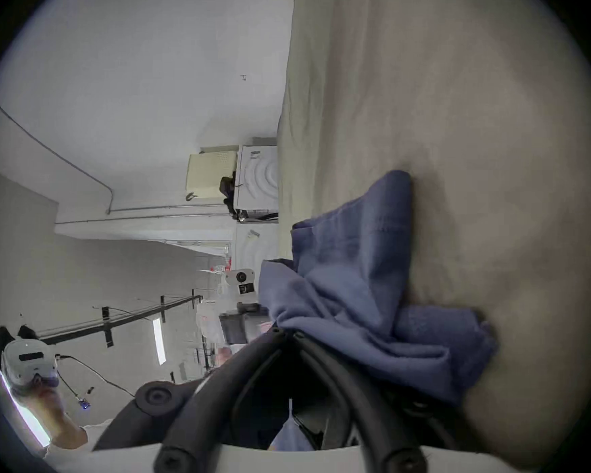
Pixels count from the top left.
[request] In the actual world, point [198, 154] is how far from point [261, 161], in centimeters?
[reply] About 64.8 centimeters apart.
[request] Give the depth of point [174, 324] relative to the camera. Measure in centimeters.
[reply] Looks like 355.5 centimeters.
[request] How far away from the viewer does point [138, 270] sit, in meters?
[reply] Point [138, 270] sits about 3.162 meters away.
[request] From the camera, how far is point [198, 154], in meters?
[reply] Approximately 1.494 meters.
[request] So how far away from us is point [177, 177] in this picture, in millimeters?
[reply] Its depth is about 2010 millimeters.
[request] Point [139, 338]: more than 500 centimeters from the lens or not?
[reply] No
